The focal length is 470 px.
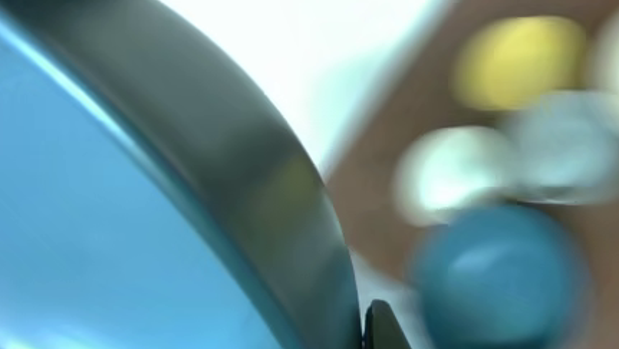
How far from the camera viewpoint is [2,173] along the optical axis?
123 mm

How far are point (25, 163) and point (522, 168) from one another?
0.493 metres

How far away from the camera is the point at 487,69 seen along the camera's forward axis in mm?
570

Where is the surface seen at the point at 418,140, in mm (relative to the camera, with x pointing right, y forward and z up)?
(153, 640, 48)

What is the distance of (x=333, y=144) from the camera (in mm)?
700

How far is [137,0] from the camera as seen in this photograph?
0.262 ft

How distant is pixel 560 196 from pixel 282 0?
389 mm

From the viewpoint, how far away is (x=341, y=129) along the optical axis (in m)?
0.690

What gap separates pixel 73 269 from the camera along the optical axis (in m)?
0.131

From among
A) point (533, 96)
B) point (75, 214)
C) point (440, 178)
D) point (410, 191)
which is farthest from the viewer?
point (410, 191)

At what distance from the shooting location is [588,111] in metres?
0.468

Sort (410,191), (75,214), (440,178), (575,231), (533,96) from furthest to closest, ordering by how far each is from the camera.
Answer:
(410,191) > (440,178) > (533,96) > (575,231) > (75,214)

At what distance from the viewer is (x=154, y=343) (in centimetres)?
13.2

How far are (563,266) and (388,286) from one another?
0.218m

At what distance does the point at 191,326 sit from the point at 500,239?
0.431 m

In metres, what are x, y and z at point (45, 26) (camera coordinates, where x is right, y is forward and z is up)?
(-0.031, 0.057, 0.017)

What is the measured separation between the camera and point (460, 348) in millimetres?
491

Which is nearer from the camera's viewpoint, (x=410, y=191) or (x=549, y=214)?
(x=549, y=214)

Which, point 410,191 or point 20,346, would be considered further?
point 410,191

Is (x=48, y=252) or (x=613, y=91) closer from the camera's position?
(x=48, y=252)

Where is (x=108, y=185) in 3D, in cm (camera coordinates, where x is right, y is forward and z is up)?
(-4.8, 11.8, -0.3)

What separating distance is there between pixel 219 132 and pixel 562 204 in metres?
0.478

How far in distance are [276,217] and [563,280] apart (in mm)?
454
